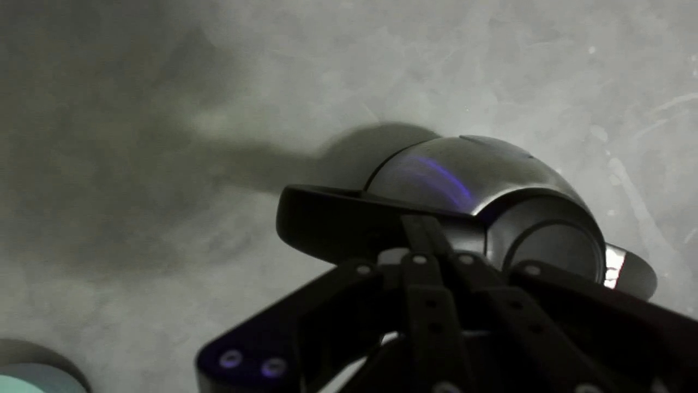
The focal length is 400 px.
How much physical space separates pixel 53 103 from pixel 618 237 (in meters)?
0.621

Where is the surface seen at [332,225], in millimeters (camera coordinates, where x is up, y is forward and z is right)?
(-15, 219, -9)

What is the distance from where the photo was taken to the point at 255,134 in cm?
42.2

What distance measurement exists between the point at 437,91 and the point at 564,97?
0.448 ft

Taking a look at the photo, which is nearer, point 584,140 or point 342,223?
point 342,223

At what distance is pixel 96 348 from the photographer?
0.438 meters

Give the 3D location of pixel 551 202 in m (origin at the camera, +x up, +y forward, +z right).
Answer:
(-0.002, 0.224, 0.113)

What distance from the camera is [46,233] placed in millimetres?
427

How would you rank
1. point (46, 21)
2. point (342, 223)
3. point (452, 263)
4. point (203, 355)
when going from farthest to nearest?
point (46, 21) > point (342, 223) > point (452, 263) > point (203, 355)

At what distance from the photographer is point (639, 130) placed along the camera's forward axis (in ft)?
1.415

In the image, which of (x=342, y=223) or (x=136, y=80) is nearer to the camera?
(x=342, y=223)

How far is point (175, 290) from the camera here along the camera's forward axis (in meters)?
0.433

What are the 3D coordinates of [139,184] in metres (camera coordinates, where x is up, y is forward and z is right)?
(0.015, 0.424, -0.222)

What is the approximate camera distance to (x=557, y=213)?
0.737ft

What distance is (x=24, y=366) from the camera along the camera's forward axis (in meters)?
0.407

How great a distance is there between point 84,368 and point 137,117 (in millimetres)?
280

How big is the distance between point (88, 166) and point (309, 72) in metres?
0.253

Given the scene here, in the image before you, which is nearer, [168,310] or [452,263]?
[452,263]

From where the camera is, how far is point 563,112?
16.83 inches

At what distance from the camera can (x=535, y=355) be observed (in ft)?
0.260

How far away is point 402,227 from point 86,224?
40.2 cm

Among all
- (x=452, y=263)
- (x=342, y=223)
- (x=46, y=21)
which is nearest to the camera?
(x=452, y=263)

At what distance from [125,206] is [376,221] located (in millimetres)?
332
